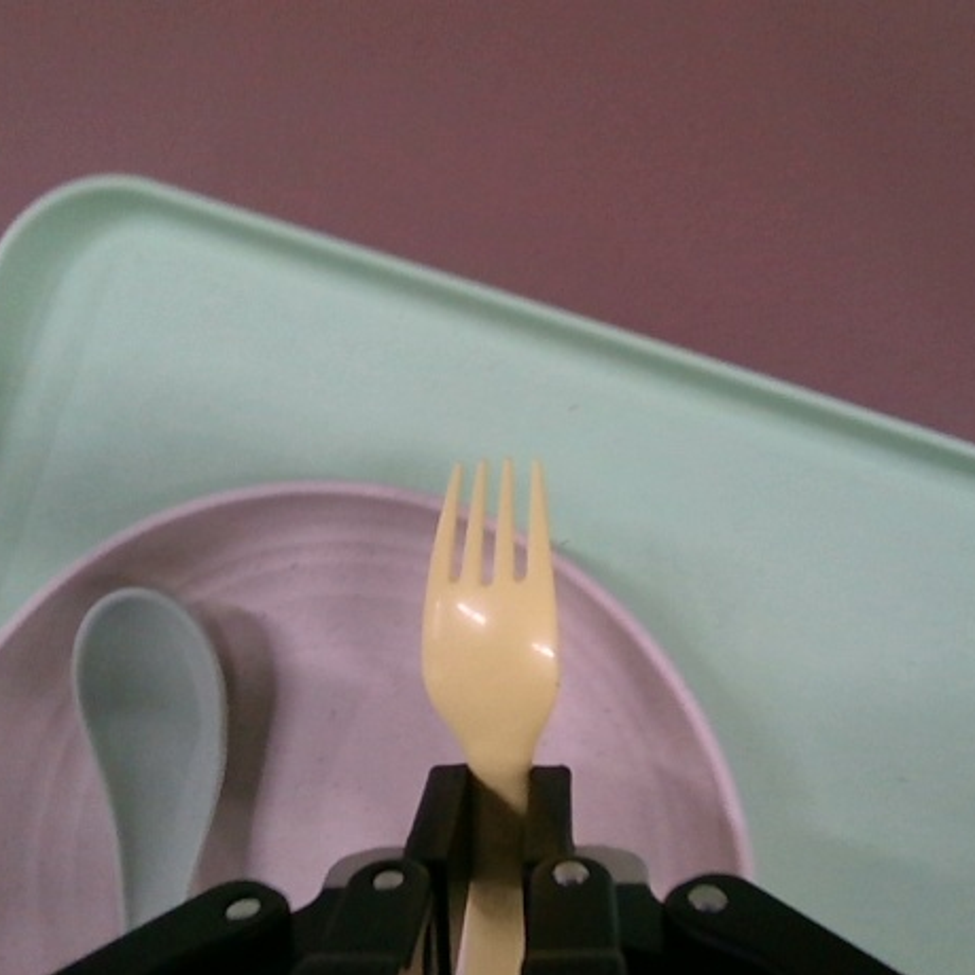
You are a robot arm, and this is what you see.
Guess the length of the spoon.
[A] 17.4 cm
[B] 7.1 cm
[C] 11.1 cm
[B]

How far is the plate from me, looking through this camera?
[A] 35.1 cm
[B] 59.2 cm
[C] 20.8 cm
[C]

In this image, is the spoon narrower than 1 cm?
[A] No
[B] Yes
[A]

